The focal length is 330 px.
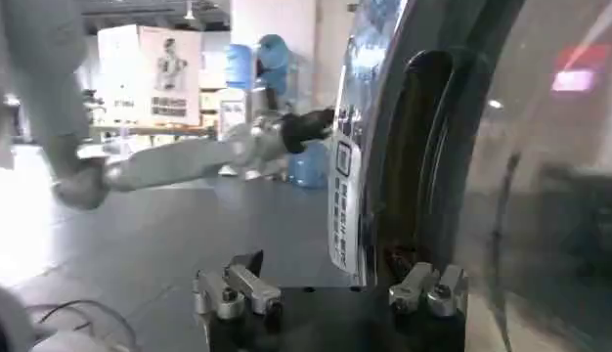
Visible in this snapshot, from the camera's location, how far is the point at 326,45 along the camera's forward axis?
144.0 centimetres

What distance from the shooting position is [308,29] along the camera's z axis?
143.5 cm

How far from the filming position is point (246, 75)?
1.542m

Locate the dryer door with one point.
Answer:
[435, 153]

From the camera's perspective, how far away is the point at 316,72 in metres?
1.463

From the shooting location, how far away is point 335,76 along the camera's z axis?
145.4 cm

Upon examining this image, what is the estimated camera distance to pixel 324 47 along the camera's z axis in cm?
144.2
